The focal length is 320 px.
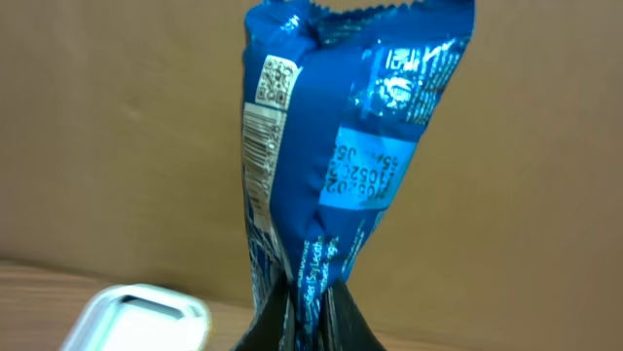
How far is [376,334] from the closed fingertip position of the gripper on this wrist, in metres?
0.380

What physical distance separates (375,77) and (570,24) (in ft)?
0.708

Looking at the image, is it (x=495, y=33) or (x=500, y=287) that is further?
(x=500, y=287)

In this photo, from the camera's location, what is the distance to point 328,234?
2.99 inches

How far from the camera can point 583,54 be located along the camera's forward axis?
0.691ft

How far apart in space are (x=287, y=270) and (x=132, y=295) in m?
0.255

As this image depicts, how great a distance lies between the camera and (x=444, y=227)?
32.1 centimetres

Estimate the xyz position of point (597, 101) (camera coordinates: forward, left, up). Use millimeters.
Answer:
(232, -214, 54)

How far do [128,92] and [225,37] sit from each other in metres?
0.089

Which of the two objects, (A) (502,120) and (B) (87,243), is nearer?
(A) (502,120)

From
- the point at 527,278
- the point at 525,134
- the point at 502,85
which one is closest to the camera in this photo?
the point at 502,85

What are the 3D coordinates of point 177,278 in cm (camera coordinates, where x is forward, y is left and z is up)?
(38.0, 15.8, -12.6)

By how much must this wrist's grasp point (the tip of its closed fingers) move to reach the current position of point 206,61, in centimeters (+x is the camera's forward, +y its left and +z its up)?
(12.7, 7.2, 11.4)

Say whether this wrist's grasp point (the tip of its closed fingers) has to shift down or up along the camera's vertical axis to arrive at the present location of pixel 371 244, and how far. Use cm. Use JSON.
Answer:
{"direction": "down", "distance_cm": 4.0}

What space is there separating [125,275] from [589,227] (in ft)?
1.673

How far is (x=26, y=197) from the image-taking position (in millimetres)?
305

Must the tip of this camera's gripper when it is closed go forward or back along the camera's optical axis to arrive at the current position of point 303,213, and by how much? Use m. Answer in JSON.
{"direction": "back", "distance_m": 0.019}

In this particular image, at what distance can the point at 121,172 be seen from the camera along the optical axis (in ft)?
0.933

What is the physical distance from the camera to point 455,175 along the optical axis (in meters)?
0.279

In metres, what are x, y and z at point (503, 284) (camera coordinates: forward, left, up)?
(0.381, -0.237, -0.134)

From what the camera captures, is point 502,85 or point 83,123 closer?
point 502,85

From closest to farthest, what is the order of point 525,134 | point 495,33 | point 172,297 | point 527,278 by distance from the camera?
1. point 495,33
2. point 525,134
3. point 172,297
4. point 527,278

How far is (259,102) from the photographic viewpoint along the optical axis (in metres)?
0.079

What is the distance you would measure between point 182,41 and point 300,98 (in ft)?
0.587

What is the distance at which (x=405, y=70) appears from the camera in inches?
2.61

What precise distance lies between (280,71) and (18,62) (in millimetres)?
257

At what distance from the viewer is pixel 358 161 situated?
0.074m
